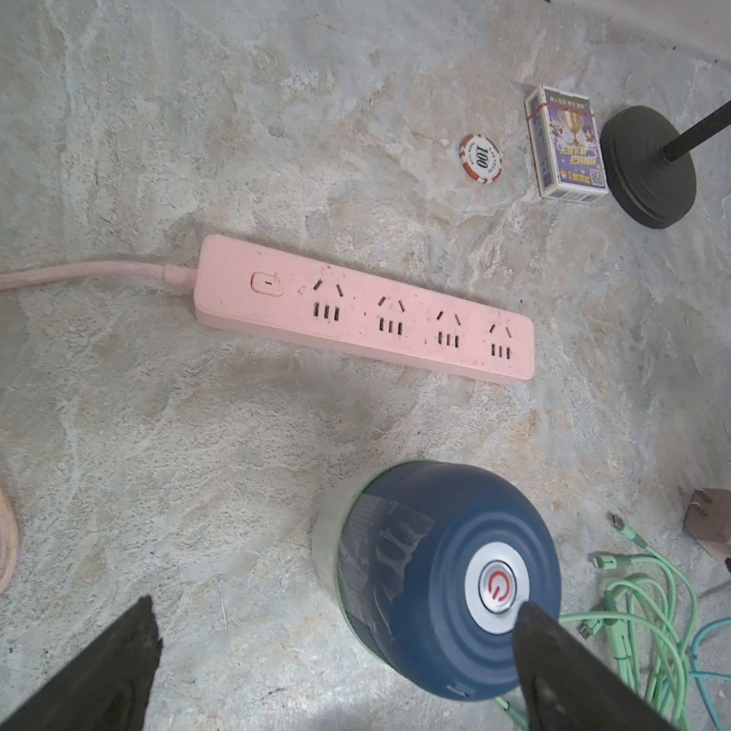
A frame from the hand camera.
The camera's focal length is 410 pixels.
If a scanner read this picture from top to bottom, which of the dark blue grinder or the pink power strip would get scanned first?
The pink power strip.
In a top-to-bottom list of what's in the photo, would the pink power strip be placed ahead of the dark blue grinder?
Yes.
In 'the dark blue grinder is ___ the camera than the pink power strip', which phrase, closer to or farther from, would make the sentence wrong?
Farther from.
